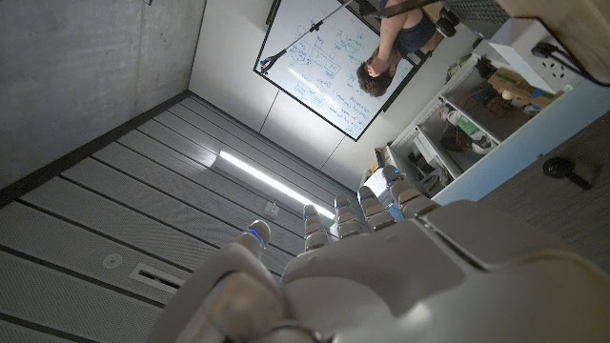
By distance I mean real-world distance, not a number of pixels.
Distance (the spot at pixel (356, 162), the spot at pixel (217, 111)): 5.8 ft
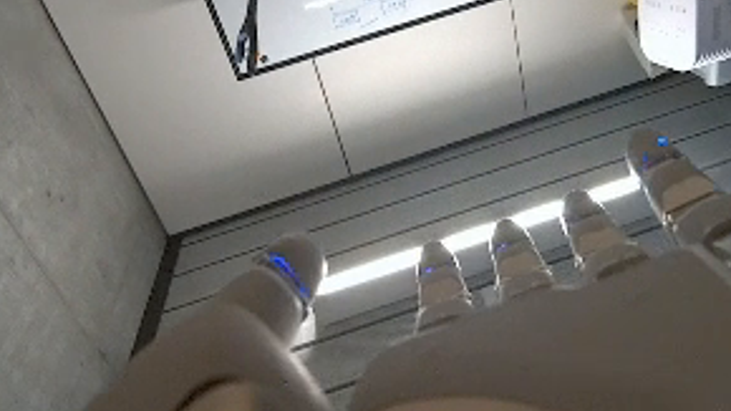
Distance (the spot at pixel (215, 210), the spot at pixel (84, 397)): 3.3 ft
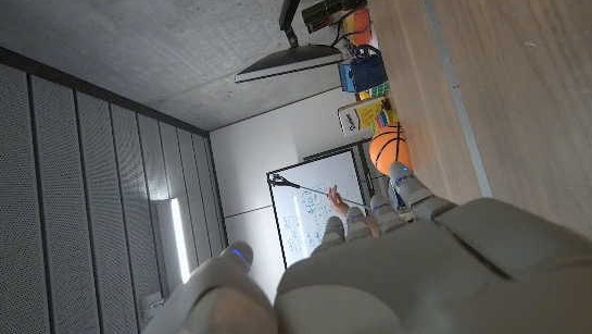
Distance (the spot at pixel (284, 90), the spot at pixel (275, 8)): 2.9 ft
